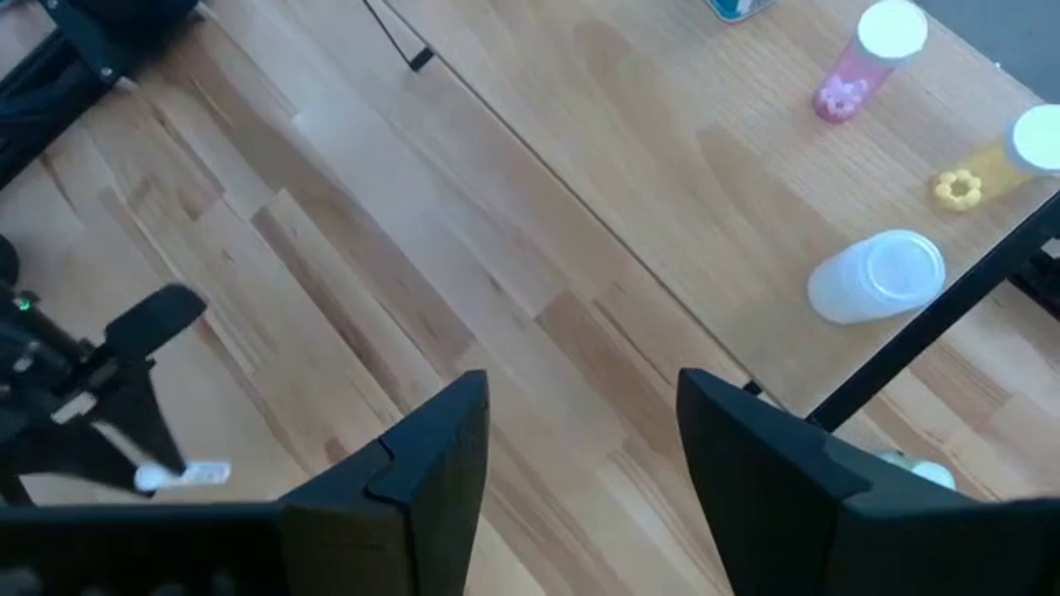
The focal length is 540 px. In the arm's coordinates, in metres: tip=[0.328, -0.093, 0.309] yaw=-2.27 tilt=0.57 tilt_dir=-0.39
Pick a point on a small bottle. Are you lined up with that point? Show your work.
Small bottle: pixel (1017, 158)
Where the gripper would land: (635, 395)
Gap right in the picture ≈ 0.155 m
Gap up in the picture ≈ 0.090 m
Picture right, in the arm's axes = (cos(yaw), sin(yaw)) = (cos(-2.27), sin(-2.27)) = (-0.644, -0.765)
Picture up, in the arm's axes = (-sin(yaw), cos(yaw)) = (0.765, -0.644)
Move = gap right * picture right + gap up * picture up = 0.155 * (-0.644, -0.765) + 0.090 * (0.765, -0.644) = (-0.031, -0.177) m
Target = tip + move = (0.328, -0.093) + (-0.031, -0.177) = (0.297, -0.270) m
Distance to move = sqrt((-0.031)^2 + (-0.177)^2) = 0.180 m
Lined up (within 0.02 m)? 0.180 >= 0.02, so no
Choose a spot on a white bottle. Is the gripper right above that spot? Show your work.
White bottle: pixel (881, 280)
Where the gripper would land: (635, 395)
Gap right in the picture ≈ 0.102 m
Gap up in the picture ≈ 0.043 m
Picture right, in the arm's axes = (cos(yaw), sin(yaw)) = (cos(-2.27), sin(-2.27)) = (-0.644, -0.765)
Picture up, in the arm's axes = (-sin(yaw), cos(yaw)) = (0.765, -0.644)
Move = gap right * picture right + gap up * picture up = 0.102 * (-0.644, -0.765) + 0.043 * (0.765, -0.644) = (-0.033, -0.106) m
Target = tip + move = (0.328, -0.093) + (-0.033, -0.106) = (0.295, -0.199) m
Distance to move = sqrt((-0.033)^2 + (-0.106)^2) = 0.111 m
Lined up (within 0.02 m)? 0.111 >= 0.02, so no
